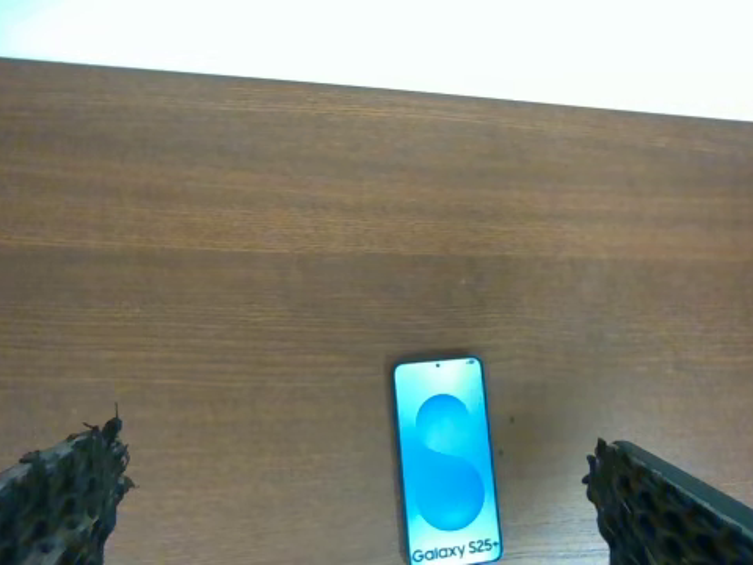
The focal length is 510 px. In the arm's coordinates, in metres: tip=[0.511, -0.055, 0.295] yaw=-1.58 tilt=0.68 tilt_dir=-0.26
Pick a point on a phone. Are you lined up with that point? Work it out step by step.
Phone: pixel (444, 433)
Where the gripper would land if it went straight down: (287, 405)
Gap right in the image ≈ 0.122 m
Gap up in the image ≈ -0.021 m
Image right, in the arm's axes = (cos(yaw), sin(yaw)) = (cos(-1.58), sin(-1.58)) = (-0.009, -1.000)
Image up, in the arm's axes = (-sin(yaw), cos(yaw)) = (1.000, -0.009)
Move = gap right × image right + gap up × image up = 0.122 × (-0.009, -1.000) + (-0.021) × (1.000, -0.009) = (-0.022, -0.122) m
Target = tip + move = (0.511, -0.055) + (-0.022, -0.122) = (0.489, -0.177) m
Distance to move = √((-0.022)² + (-0.122)²) = 0.124 m
Lined up (within 0.02 m)? 0.124 ≥ 0.02, so no
